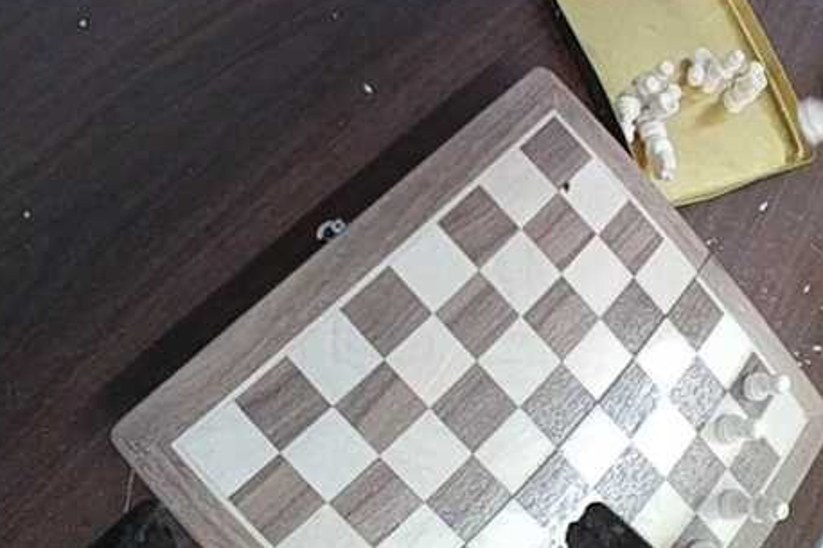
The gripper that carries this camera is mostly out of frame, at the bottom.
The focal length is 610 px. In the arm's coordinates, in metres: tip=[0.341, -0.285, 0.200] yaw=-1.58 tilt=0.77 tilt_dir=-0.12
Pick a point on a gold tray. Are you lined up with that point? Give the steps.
Gold tray: at (635, 15)
Going straight down, the gripper lands at: (332, 476)
Error right in the image ≈ 0.201 m
Error up in the image ≈ 0.285 m
Image right, in the arm's axes = (cos(yaw), sin(yaw)) = (cos(-1.58), sin(-1.58)) = (-0.009, -1.000)
Image up, in the arm's axes = (-sin(yaw), cos(yaw)) = (1.000, -0.009)
Move = error right × image right + error up × image up = 0.201 × (-0.009, -1.000) + 0.285 × (1.000, -0.009) = (0.283, -0.204) m
Goal = tip + move = (0.341, -0.285) + (0.283, -0.204) = (0.624, -0.489) m
Length of the move = √(0.283² + (-0.204)²) = 0.349 m
Lined up (within 0.02 m)? 0.349 ≥ 0.02, so no
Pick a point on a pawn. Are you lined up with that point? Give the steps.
Pawn: at (759, 387)
Going straight down, the gripper lands at: (332, 476)
Error right in the image ≈ 0.228 m
Error up in the image ≈ 0.030 m
Image right, in the arm's axes = (cos(yaw), sin(yaw)) = (cos(-1.58), sin(-1.58)) = (-0.009, -1.000)
Image up, in the arm's axes = (-sin(yaw), cos(yaw)) = (1.000, -0.009)
Move = error right × image right + error up × image up = 0.228 × (-0.009, -1.000) + 0.030 × (1.000, -0.009) = (0.028, -0.228) m
Goal = tip + move = (0.341, -0.285) + (0.028, -0.228) = (0.369, -0.513) m
Length of the move = √(0.028² + (-0.228)²) = 0.230 m
Lined up (within 0.02 m)? 0.230 ≥ 0.02, so no
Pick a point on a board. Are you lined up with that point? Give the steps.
Board: at (520, 347)
Going straight down, the gripper lands at: (332, 476)
Error right in the image ≈ 0.085 m
Error up in the image ≈ 0.058 m
Image right, in the arm's axes = (cos(yaw), sin(yaw)) = (cos(-1.58), sin(-1.58)) = (-0.009, -1.000)
Image up, in the arm's axes = (-sin(yaw), cos(yaw)) = (1.000, -0.009)
Move = error right × image right + error up × image up = 0.085 × (-0.009, -1.000) + 0.058 × (1.000, -0.009) = (0.057, -0.086) m
Goal = tip + move = (0.341, -0.285) + (0.057, -0.086) = (0.398, -0.371) m
Length of the move = √(0.057² + (-0.086)²) = 0.103 m
Lined up (within 0.02 m)? 0.103 ≥ 0.02, so no
